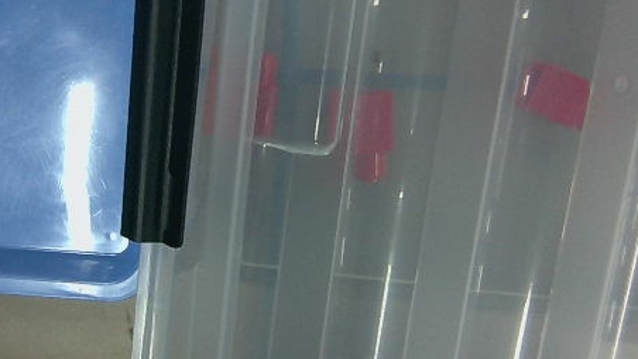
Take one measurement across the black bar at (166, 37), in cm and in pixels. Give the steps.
Real size ≈ 2.7 cm
Edge pixels: (134, 35), (200, 40)
Size in pixels = √((200 - 134)² + (40 - 35)²) = 66 px
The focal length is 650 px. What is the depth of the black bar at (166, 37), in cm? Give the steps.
Distance = focal length · real size / size in pixels = 650 · 2.7 / 66 = 26.6 cm
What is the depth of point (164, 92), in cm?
26.2
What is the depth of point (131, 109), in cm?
26.8
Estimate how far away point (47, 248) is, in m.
0.46
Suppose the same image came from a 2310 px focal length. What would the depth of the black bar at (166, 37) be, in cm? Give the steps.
Distance = focal length · real size / size in pixels = 2310 · 2.7 / 66 = 94.5 cm
